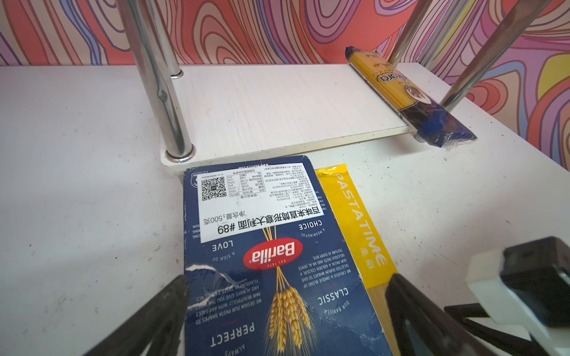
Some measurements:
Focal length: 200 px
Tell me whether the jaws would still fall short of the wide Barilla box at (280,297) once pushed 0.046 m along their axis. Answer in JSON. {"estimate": false}
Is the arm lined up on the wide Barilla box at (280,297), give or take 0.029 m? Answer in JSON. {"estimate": false}
